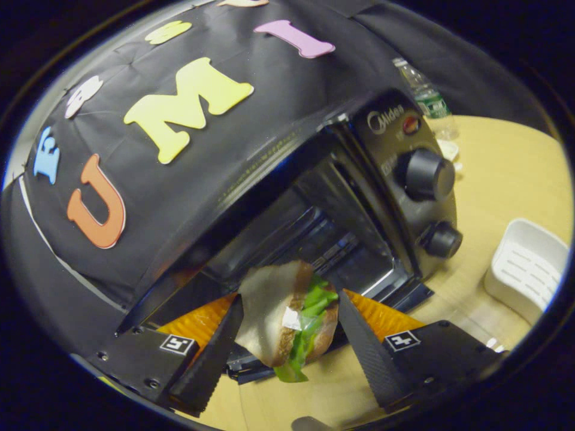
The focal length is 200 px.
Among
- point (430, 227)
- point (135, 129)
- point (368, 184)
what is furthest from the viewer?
point (135, 129)

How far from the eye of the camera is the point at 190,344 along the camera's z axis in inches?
2.35

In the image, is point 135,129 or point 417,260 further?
point 135,129

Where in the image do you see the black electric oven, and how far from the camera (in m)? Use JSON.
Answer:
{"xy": [375, 197], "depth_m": 0.104}

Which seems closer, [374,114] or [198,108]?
[374,114]

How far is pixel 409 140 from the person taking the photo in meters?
0.087

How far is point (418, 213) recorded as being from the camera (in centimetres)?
11.2

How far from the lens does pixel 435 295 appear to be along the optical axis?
13.0 centimetres

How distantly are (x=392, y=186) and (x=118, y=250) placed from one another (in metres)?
0.748

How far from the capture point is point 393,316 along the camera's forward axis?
8.8cm

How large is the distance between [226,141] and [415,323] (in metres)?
0.527

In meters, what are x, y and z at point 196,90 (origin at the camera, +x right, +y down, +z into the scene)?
(-0.247, -0.396, 0.379)

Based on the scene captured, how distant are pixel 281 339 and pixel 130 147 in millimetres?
619

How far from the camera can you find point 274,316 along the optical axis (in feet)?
0.386

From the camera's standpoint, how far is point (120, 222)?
1.439ft

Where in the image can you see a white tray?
(528,269)

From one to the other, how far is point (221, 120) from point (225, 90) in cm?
10.5

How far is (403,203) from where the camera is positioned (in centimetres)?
10.5

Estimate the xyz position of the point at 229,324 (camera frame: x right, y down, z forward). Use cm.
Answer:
(-3.6, 7.7, 9.8)
